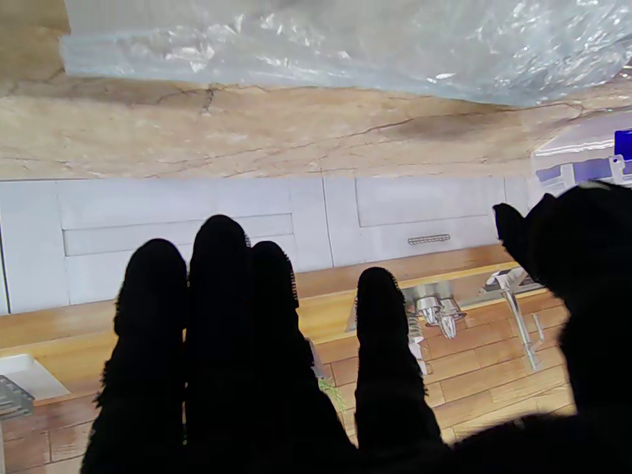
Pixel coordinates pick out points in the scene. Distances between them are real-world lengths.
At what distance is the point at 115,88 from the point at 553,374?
680mm

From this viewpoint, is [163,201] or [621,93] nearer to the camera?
[621,93]

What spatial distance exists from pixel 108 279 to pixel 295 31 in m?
0.319

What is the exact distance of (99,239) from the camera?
357mm

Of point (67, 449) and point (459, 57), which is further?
point (67, 449)

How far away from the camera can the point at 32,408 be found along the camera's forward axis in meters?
0.321

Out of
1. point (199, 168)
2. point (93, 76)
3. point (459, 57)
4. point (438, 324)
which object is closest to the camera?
point (93, 76)

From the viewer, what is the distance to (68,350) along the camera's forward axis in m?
0.341

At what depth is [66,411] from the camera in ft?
1.084

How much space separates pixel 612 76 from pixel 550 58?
65 millimetres

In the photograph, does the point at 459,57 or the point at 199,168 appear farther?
the point at 199,168

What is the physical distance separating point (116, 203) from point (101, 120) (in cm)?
16.2

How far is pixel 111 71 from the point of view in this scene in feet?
0.541

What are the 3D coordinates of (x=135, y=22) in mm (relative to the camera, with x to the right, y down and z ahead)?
(-75, -88, 142)

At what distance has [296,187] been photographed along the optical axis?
1.507ft

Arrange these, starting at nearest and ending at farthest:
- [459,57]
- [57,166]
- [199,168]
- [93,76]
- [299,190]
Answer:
[93,76] → [459,57] → [57,166] → [199,168] → [299,190]

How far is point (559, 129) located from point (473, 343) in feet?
1.021

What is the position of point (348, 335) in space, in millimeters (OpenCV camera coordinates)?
(40, 125, 460)

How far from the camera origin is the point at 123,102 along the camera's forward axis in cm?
20.5

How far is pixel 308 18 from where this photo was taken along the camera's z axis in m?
0.156

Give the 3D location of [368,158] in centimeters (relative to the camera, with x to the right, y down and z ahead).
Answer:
(5.6, -8.5, 39.5)

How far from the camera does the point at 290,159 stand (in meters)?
0.363

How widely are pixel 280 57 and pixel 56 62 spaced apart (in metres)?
0.106
